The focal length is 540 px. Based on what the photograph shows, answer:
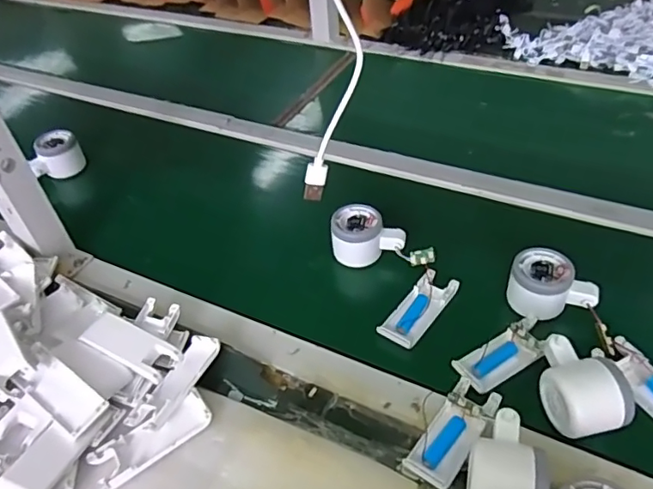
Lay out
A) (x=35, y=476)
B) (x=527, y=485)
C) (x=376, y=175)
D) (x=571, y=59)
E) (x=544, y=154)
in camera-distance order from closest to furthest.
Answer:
(x=527, y=485) → (x=35, y=476) → (x=376, y=175) → (x=544, y=154) → (x=571, y=59)

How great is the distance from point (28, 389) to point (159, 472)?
0.145 metres

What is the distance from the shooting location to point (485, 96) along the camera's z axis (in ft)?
2.866

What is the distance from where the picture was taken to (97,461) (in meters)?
0.465

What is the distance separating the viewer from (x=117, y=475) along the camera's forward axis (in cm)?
45.4

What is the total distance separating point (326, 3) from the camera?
3.393 feet

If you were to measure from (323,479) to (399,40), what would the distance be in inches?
33.37

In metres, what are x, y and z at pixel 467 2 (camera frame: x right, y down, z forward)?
(0.289, -0.496, 1.110)

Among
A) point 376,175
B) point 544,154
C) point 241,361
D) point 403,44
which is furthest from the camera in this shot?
point 403,44

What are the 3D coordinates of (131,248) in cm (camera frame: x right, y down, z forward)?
(-26.5, 0.5, 73.9)

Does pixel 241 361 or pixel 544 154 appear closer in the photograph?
pixel 241 361

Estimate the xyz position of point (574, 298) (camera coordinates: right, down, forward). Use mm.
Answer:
(248, 54, 544)

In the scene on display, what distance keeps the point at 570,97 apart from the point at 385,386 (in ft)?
2.043

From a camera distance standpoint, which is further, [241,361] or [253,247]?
[253,247]

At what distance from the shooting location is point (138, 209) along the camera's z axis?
757 mm

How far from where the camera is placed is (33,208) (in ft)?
2.011

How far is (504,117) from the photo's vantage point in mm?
851

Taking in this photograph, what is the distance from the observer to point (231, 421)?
485 millimetres

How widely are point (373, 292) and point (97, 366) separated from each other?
0.315m

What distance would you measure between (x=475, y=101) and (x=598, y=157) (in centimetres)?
20.2

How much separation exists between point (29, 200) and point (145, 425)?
0.295 m

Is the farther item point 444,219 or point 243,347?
point 444,219

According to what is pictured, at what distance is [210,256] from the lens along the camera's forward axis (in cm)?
78.4
